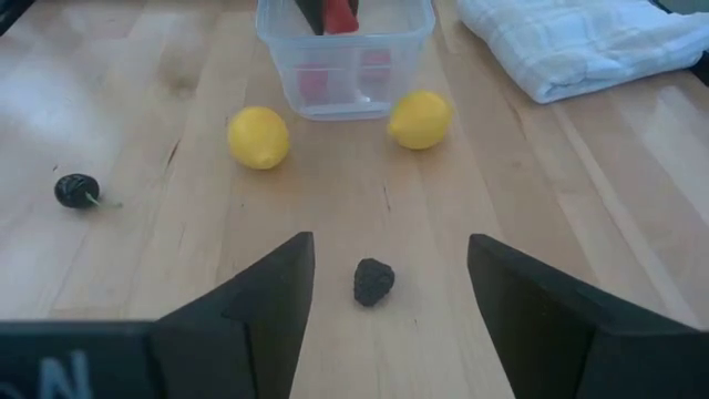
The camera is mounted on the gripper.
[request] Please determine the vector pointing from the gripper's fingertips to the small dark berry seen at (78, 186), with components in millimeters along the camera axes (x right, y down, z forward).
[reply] (-199, -27, 134)
